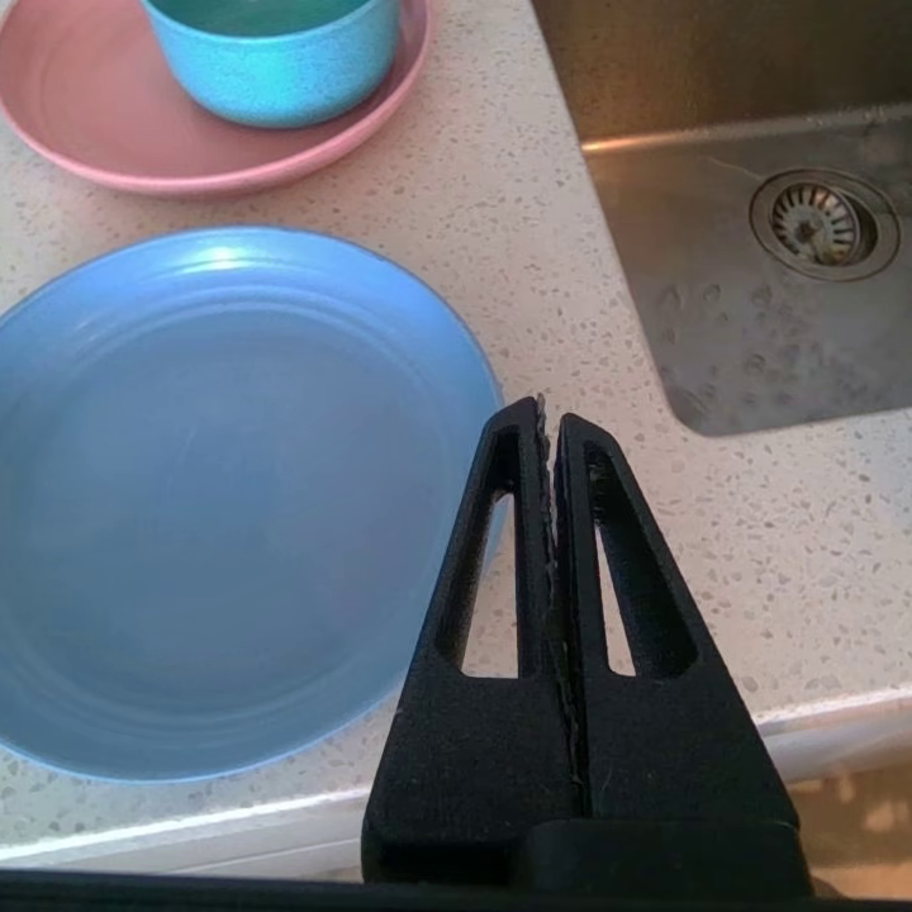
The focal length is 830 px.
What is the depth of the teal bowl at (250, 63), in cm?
35.7
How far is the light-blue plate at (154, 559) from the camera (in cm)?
29.2
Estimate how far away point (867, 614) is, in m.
0.276
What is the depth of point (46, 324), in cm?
31.3
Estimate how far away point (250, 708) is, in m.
0.258
